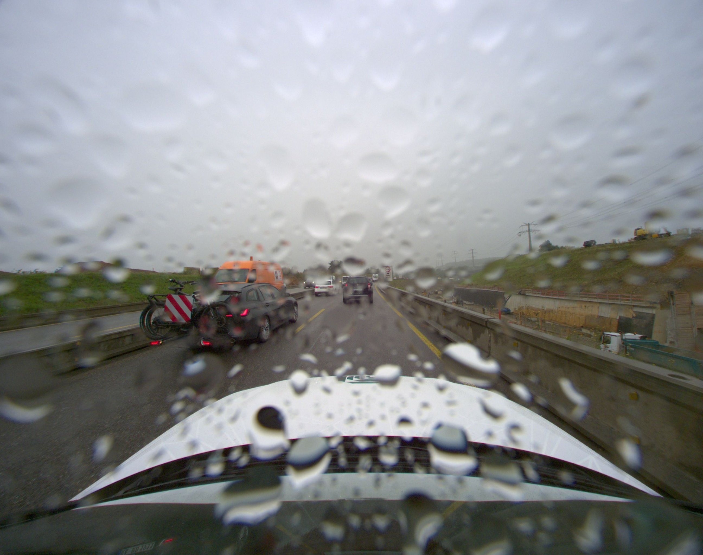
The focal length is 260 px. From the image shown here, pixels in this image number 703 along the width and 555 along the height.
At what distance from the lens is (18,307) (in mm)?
14403

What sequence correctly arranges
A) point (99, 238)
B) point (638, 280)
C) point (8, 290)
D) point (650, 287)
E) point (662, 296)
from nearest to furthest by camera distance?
point (99, 238), point (8, 290), point (662, 296), point (650, 287), point (638, 280)

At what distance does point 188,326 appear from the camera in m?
4.66

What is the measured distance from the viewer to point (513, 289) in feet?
234

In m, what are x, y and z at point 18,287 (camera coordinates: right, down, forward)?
(-20.80, 0.72, 16.21)

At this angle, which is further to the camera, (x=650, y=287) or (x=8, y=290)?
(x=650, y=287)

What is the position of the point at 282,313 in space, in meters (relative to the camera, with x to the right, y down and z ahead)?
(-2.14, 1.07, 7.62)

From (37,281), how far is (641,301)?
61.7 metres

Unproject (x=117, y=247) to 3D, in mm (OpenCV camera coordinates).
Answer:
(-3910, -462, 4293)

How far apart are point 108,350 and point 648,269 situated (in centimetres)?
6414

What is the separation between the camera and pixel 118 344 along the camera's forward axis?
4203mm

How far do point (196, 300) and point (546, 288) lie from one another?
247 feet

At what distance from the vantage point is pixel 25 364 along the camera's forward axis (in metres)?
4.00

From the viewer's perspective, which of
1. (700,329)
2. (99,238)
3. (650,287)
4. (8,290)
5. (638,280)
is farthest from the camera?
(638,280)

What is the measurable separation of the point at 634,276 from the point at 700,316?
11913 mm

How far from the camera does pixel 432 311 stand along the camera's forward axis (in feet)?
25.6

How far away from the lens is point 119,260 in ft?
14.1

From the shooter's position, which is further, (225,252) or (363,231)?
(363,231)

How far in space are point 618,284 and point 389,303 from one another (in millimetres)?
51579

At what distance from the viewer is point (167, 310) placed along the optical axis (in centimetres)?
456

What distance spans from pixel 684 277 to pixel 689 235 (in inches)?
734

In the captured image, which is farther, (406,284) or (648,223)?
(648,223)

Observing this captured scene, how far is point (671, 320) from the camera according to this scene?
33.1m
